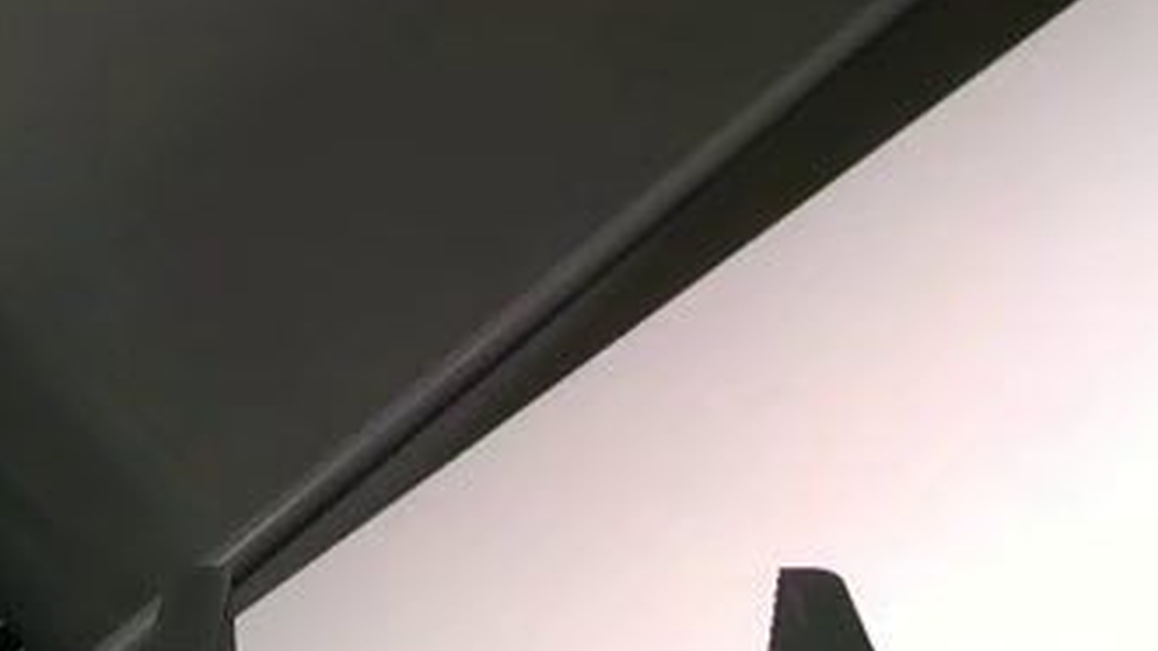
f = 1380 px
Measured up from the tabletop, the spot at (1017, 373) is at zero centimetres.
